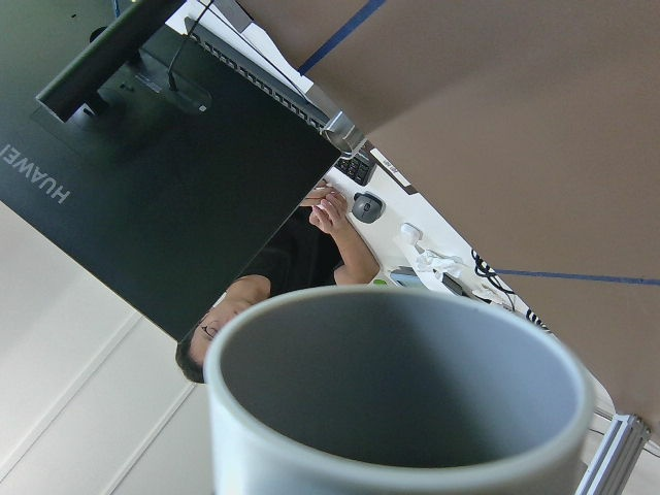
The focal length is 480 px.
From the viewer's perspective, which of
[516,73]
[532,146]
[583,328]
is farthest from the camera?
[583,328]

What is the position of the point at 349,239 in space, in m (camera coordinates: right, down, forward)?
(0.046, -0.016, 1.245)

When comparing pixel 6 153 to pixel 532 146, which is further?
pixel 6 153

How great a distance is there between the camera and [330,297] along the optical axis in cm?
14.2

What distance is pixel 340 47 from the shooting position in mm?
510

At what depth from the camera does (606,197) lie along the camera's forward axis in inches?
17.61

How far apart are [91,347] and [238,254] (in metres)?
2.063

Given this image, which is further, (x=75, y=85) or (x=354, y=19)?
(x=75, y=85)

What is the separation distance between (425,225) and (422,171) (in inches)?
14.54

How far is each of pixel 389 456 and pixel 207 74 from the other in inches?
24.01

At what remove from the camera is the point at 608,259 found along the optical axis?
0.522 meters

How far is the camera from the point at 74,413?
2263mm

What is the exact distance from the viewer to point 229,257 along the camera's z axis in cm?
58.1

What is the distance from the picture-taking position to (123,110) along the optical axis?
623 mm

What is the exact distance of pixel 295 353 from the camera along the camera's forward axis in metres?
0.140

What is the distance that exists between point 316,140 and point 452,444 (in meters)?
0.533

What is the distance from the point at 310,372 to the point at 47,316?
253.8cm

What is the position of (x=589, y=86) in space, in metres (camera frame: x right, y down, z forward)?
(0.195, -0.121, 0.361)

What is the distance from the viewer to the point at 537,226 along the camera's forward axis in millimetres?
554

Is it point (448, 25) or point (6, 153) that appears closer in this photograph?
point (448, 25)

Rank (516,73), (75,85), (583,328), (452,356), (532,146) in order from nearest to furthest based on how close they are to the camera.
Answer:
(452,356)
(516,73)
(532,146)
(75,85)
(583,328)

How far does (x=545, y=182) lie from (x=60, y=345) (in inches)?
94.60

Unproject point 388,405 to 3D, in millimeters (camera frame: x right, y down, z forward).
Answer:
(18, 50, 150)
